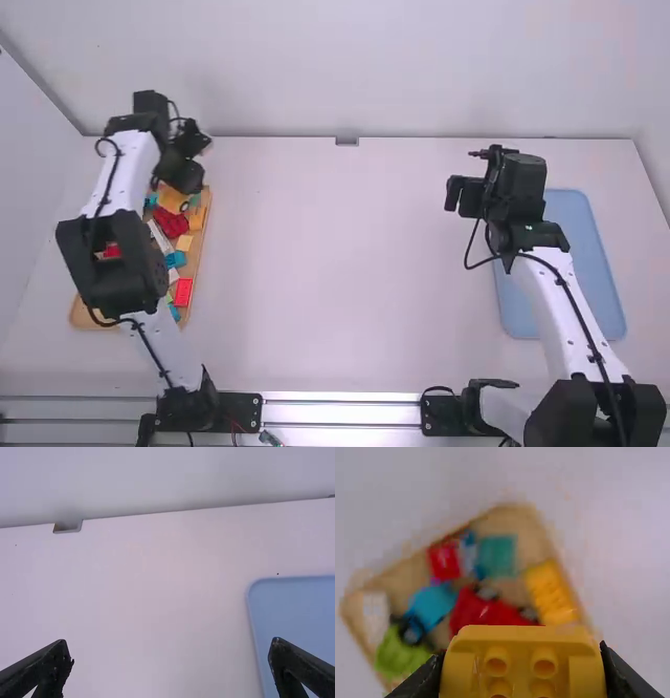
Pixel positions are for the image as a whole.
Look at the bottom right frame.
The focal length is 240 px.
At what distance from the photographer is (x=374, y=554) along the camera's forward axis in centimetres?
28.1

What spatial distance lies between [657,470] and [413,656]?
298 millimetres

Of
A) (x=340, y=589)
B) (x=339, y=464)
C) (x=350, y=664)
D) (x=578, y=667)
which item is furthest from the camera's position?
(x=350, y=664)

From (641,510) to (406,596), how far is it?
261 millimetres

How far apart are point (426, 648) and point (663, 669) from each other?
25.3 cm

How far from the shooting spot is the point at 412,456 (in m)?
0.24

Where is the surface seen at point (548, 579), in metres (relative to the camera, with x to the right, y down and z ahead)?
(0.042, 0.007, 0.210)

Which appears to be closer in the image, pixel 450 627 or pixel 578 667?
pixel 578 667

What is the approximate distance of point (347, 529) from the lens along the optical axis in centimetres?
28.3

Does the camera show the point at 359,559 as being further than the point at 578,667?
Yes

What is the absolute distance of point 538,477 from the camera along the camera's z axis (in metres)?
0.22

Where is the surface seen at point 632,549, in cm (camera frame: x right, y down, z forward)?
(11.9, -2.1, 20.9)

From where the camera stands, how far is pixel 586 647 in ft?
0.25

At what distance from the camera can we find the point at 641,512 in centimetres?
20.1

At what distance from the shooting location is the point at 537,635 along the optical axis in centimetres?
8.0

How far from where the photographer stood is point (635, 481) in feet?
0.65

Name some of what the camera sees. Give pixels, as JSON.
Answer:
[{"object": "yellow block", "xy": [522, 676]}]

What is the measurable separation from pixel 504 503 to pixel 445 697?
0.19 meters
